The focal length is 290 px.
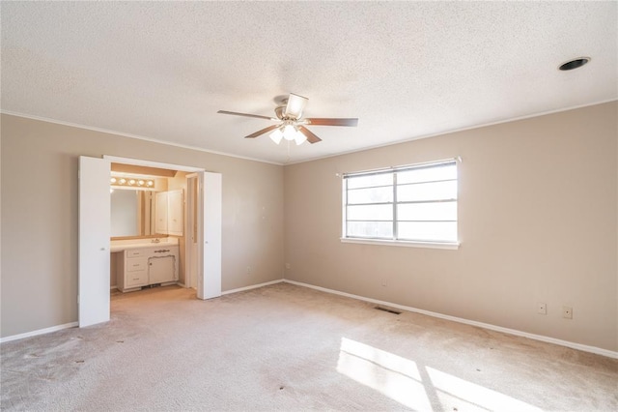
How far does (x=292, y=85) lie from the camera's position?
252cm

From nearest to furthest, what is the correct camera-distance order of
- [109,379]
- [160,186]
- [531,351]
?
1. [109,379]
2. [531,351]
3. [160,186]

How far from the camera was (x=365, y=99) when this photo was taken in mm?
2832

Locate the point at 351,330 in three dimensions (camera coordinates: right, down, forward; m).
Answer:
(0.51, 1.52, 3.56)

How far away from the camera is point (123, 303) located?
4.63 metres

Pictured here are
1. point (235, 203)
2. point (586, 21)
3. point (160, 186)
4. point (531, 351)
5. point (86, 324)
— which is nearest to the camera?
point (586, 21)

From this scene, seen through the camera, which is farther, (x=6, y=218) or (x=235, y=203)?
(x=235, y=203)

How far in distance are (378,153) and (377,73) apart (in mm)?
2442

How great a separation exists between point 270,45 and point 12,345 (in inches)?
158

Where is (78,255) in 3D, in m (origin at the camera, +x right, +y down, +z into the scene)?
(-2.88, 0.62, 3.64)

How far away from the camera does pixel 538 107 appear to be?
10.1 feet

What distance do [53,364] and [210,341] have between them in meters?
1.38

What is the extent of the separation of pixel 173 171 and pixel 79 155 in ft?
8.33

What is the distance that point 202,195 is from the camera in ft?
16.1

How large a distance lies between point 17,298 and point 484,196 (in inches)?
220

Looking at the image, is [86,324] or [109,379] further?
[86,324]

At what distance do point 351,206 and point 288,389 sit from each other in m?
3.30

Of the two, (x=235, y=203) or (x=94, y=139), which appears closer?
(x=94, y=139)

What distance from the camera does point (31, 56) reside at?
82.0 inches

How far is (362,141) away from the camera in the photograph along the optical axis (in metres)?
4.42

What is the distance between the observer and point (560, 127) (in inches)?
123

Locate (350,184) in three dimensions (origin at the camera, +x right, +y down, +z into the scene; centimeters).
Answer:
(73, -39, 518)

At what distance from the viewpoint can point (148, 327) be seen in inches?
142
